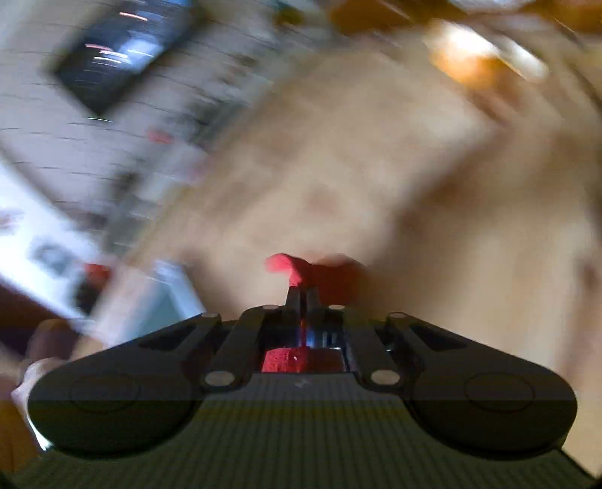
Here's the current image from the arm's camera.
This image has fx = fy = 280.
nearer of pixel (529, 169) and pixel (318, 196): pixel (529, 169)
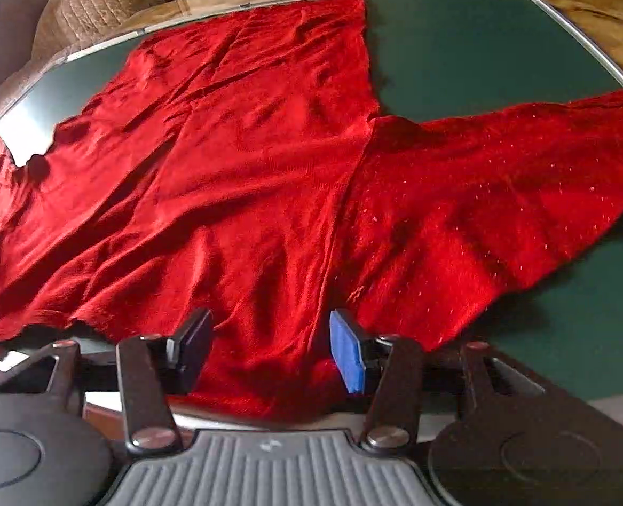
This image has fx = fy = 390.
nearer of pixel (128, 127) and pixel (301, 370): pixel (301, 370)
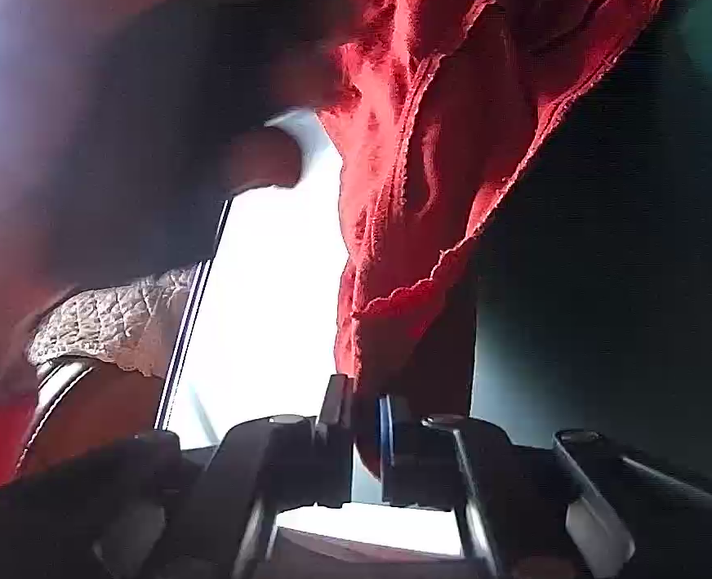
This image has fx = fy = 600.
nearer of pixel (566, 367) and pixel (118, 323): pixel (566, 367)
